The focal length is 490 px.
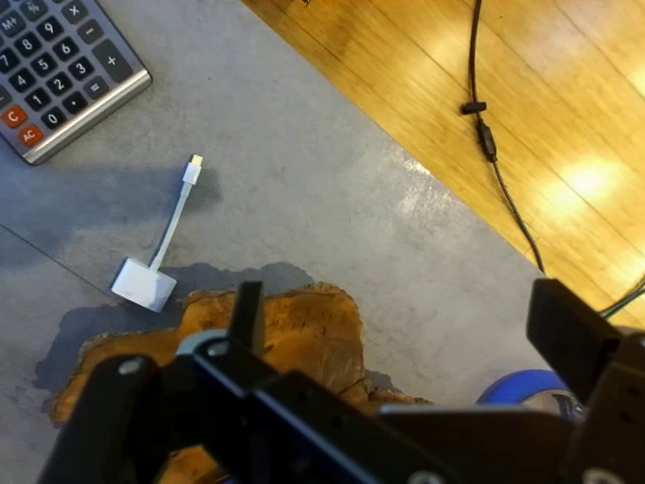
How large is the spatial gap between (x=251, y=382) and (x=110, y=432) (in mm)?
27

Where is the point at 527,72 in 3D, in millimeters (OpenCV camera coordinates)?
(545, -453, 1341)

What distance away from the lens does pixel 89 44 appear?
31.0cm

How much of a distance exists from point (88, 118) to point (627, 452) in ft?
1.11

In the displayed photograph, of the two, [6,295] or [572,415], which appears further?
[572,415]

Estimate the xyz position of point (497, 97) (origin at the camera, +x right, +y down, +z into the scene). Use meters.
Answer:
(0.466, -0.385, 1.337)

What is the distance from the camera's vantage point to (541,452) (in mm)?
87

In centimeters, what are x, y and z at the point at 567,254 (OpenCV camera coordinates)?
(70.0, 3.6, 144.2)

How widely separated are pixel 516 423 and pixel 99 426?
7.7cm

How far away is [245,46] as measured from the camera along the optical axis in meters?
0.34

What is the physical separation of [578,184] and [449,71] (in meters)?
0.49

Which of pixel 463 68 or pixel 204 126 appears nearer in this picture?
pixel 204 126

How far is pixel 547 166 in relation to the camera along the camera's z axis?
4.575ft

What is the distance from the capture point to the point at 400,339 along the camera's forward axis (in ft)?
1.32

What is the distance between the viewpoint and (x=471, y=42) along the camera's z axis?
4.269ft

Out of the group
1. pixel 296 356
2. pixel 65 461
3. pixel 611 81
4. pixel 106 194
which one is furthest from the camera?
pixel 611 81

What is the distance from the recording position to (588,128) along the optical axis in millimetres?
1404

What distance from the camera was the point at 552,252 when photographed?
56.35 inches

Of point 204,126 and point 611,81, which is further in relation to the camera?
point 611,81

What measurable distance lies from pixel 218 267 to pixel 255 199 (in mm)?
59

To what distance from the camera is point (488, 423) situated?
94 mm

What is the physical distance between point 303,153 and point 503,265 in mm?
186

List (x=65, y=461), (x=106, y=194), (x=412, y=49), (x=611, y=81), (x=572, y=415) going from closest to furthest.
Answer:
(x=65, y=461)
(x=106, y=194)
(x=572, y=415)
(x=412, y=49)
(x=611, y=81)
